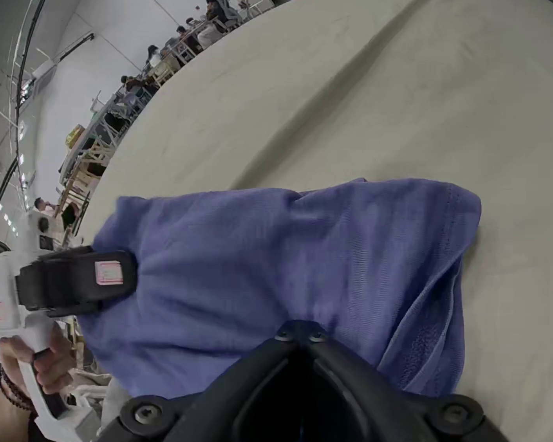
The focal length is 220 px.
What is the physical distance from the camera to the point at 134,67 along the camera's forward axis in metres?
5.860

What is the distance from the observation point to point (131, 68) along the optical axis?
587.6cm

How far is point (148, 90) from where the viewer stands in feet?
14.796

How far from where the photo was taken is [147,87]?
4.434 metres

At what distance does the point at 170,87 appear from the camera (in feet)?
3.354

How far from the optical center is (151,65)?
3.756m

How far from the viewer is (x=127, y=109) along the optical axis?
5236 mm
